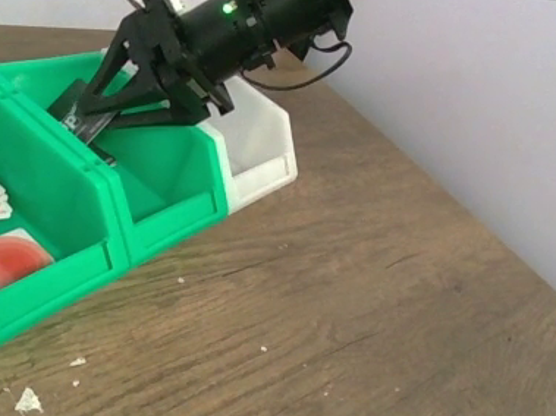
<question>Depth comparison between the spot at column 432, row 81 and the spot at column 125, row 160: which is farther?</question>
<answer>The spot at column 432, row 81</answer>
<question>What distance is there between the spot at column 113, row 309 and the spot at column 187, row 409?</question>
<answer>9.1 cm</answer>
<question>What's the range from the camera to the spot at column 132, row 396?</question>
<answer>35.7 cm</answer>
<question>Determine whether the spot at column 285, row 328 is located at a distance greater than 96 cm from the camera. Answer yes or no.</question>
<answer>No</answer>
